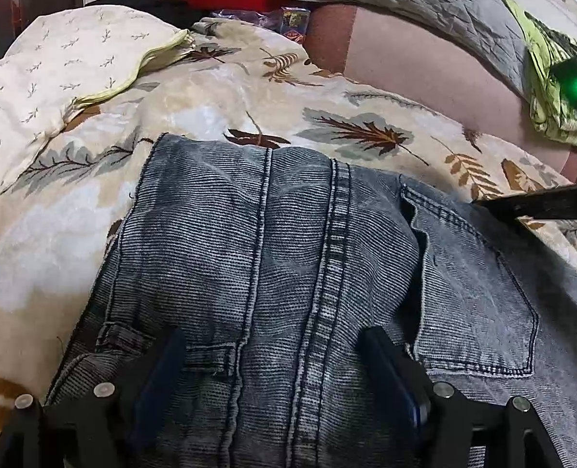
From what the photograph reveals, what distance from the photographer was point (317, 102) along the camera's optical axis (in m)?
0.358

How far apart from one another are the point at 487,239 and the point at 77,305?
0.822 ft

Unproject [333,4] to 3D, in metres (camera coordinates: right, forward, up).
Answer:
(0.103, 0.482, 0.487)

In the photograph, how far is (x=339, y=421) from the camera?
8.5 centimetres

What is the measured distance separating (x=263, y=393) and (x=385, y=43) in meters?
0.632

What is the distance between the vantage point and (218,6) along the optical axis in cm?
48.9

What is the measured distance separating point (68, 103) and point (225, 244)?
0.278m

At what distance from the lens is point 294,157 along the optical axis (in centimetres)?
15.7

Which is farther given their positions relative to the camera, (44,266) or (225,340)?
(44,266)

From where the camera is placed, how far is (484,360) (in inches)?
4.25

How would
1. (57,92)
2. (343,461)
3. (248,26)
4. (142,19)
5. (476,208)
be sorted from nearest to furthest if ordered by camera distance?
(343,461) < (476,208) < (57,92) < (142,19) < (248,26)

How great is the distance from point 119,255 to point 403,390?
0.121m

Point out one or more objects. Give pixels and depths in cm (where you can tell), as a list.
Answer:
- cream pillow (30, 82)
- yellow-green cloth (542, 98)
- leaf-patterned blanket (186, 82): 21.6 cm

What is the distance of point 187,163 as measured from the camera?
0.467 feet

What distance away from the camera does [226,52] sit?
17.73 inches

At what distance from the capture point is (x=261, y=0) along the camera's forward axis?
0.477 m

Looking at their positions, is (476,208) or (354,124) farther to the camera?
(354,124)

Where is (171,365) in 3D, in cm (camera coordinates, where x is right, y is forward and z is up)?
(-3.7, 8.3, -4.2)
